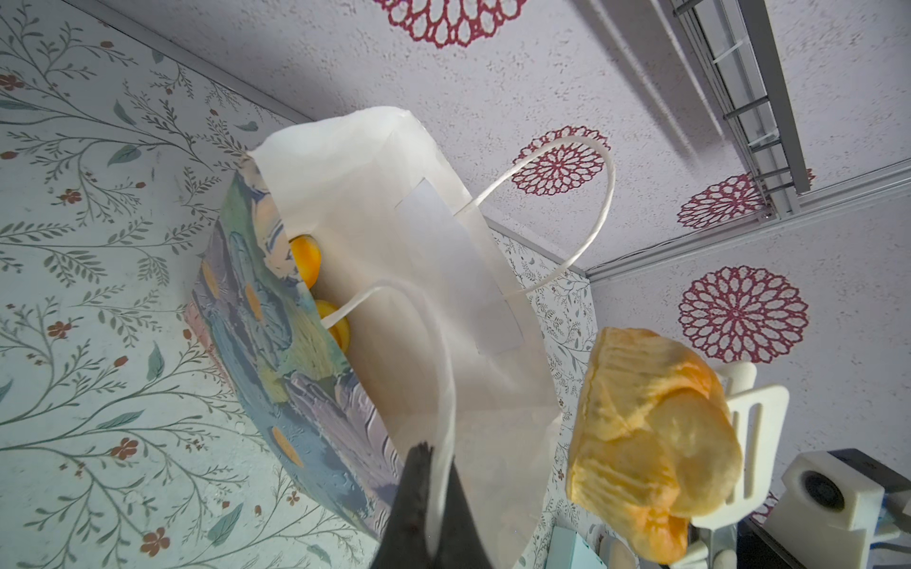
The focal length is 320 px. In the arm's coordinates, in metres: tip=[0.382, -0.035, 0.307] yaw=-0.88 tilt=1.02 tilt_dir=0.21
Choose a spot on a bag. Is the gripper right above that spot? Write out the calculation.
Bag: pixel (352, 180)
Spot straight below the gripper: (243, 435)
Offset right in the picture ≈ 0.010 m
Offset up in the picture ≈ 0.169 m
Picture right, in the arm's axes = (cos(yaw), sin(yaw)) = (cos(-0.88), sin(-0.88)) = (0.637, -0.771)
Picture up, in the arm's axes = (-sin(yaw), cos(yaw)) = (0.771, 0.637)
Move = offset right · picture right + offset up · picture up = 0.010 · (0.637, -0.771) + 0.169 · (0.771, 0.637) = (0.137, 0.100) m
New position = tip + move = (0.382, -0.035) + (0.137, 0.100) = (0.519, 0.065) m
Length of the move = √(0.137² + 0.100²) = 0.170 m
Lined up (within 0.02 m)? 0.170 ≥ 0.02, so no
